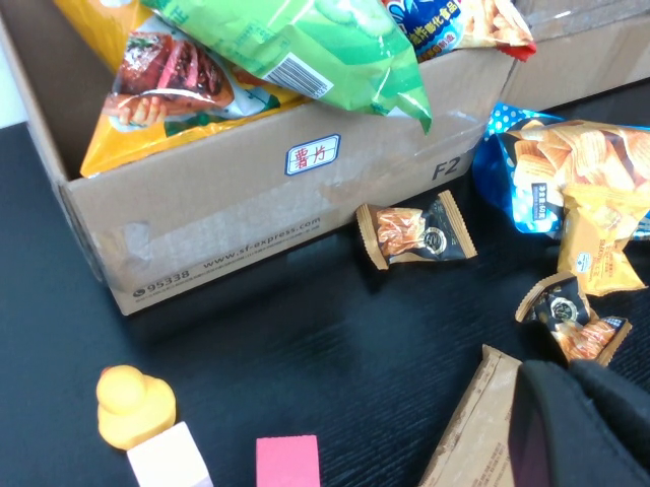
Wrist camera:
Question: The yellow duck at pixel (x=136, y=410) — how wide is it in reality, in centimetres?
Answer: about 5 centimetres

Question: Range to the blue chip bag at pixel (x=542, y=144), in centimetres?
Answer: about 49 centimetres

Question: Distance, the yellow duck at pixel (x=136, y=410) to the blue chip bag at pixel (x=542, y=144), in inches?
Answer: about 14 inches

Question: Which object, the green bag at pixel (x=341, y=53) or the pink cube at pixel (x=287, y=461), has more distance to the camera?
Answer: the pink cube

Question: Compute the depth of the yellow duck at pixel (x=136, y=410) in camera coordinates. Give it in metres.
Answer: about 0.38 metres

